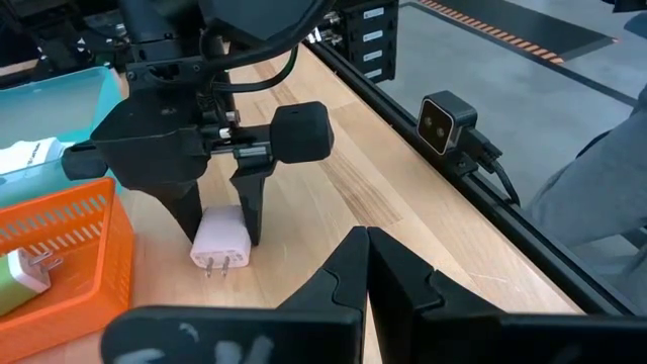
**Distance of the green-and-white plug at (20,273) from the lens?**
239mm.

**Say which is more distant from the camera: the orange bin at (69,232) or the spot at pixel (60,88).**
The spot at pixel (60,88).

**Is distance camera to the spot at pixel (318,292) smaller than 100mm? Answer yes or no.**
Yes.

